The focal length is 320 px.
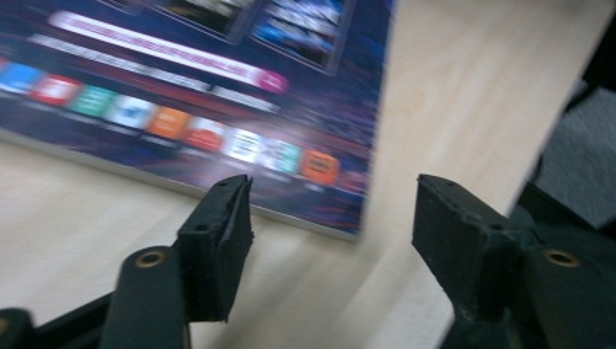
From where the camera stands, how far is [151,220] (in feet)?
0.367

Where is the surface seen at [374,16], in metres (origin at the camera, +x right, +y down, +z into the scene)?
(0.036, -0.087, 0.172)

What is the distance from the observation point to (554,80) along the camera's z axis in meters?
0.178

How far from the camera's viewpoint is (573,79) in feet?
0.593

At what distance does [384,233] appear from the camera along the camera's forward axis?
12.3cm

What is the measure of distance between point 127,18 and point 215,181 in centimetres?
10.1

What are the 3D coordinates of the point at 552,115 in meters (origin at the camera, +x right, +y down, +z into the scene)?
(0.129, -0.031, 0.165)

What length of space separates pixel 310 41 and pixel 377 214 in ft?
0.297

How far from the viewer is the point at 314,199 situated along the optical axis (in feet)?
0.395

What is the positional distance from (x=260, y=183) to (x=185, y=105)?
45 mm

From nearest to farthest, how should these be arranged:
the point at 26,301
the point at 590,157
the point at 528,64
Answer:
1. the point at 26,301
2. the point at 528,64
3. the point at 590,157

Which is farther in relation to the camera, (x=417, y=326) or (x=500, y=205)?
(x=500, y=205)

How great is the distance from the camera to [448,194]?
8.1 cm

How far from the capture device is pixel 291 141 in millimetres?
129

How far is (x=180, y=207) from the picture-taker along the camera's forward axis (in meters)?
0.115

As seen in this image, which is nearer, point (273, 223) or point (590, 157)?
point (273, 223)

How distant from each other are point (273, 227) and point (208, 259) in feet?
0.176

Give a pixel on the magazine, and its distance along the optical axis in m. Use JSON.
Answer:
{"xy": [204, 93], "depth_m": 0.132}
